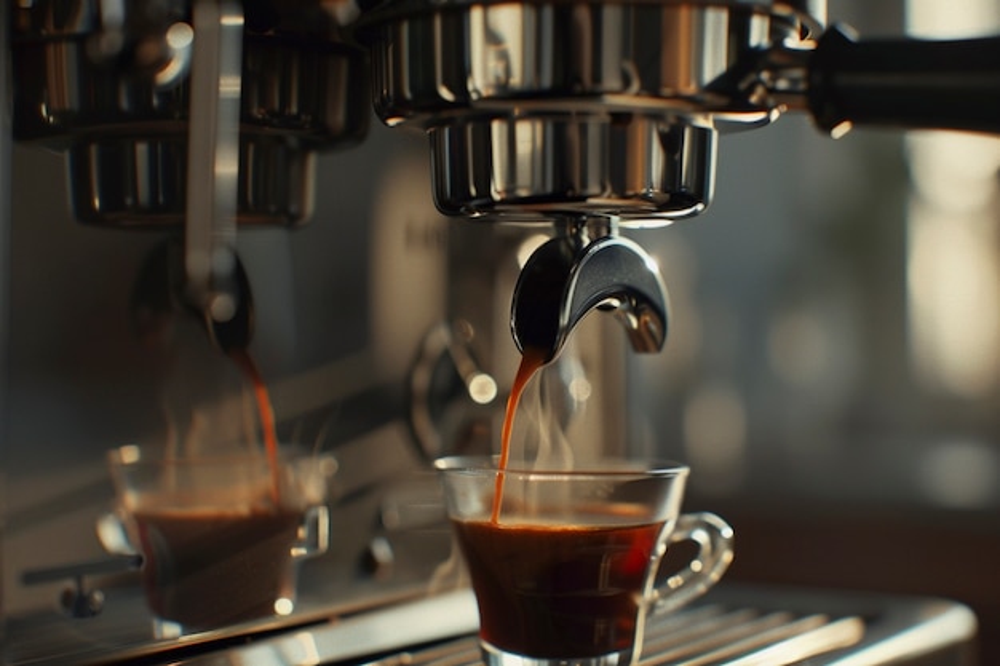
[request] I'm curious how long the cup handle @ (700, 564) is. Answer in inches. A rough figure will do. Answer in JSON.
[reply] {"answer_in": 1}
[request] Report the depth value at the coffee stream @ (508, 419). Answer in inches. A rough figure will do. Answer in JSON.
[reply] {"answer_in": 20}
